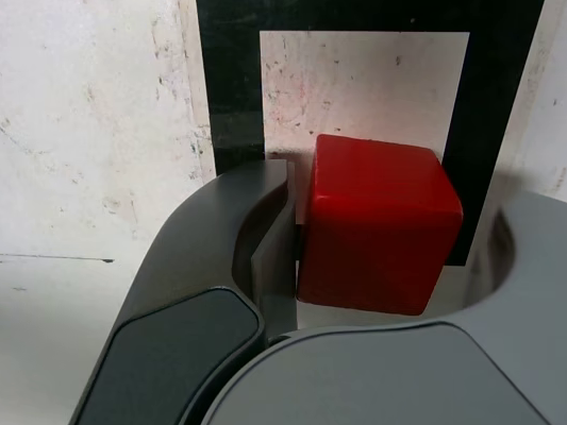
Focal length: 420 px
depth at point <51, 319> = 20.4 cm
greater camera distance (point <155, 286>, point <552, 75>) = Point <552, 75>
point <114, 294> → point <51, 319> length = 4.2 cm
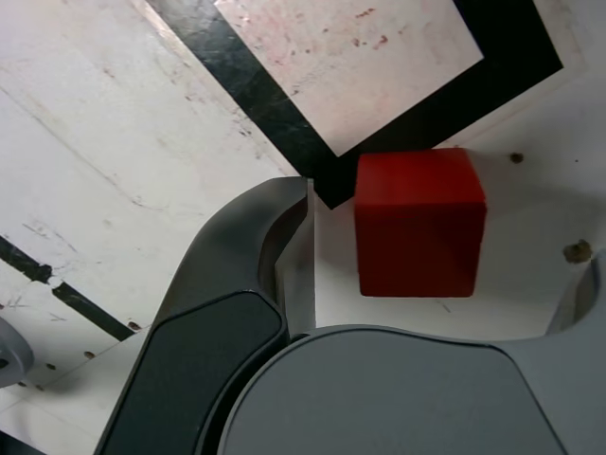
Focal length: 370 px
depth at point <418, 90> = 12.9 cm
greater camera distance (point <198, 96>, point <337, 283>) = Point <337, 283>
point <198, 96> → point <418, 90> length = 8.3 cm
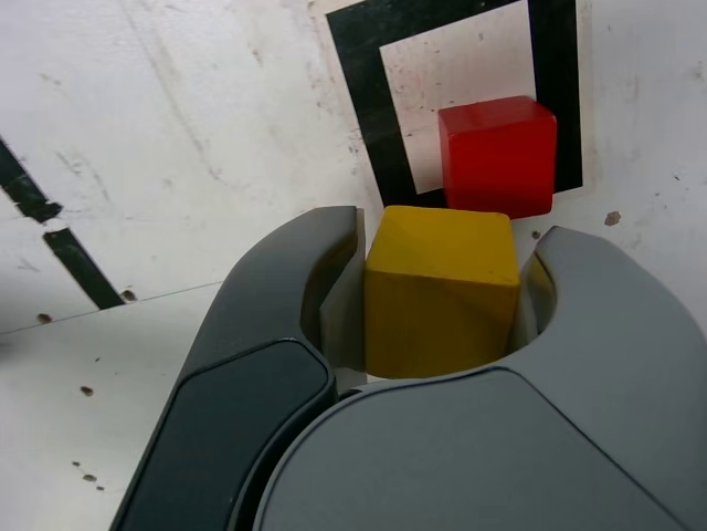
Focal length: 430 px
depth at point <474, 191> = 17.2 cm
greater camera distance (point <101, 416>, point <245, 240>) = Point <101, 416>
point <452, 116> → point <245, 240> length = 12.5 cm
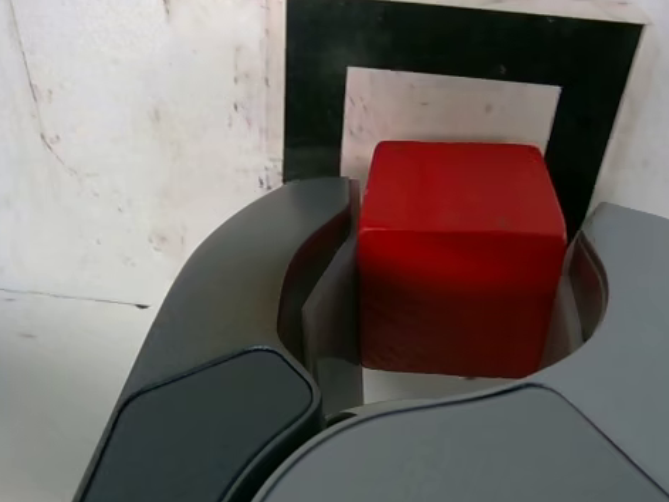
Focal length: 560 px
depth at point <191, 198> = 18.4 cm
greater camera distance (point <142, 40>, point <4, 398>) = Point <4, 398>
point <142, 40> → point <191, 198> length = 5.0 cm
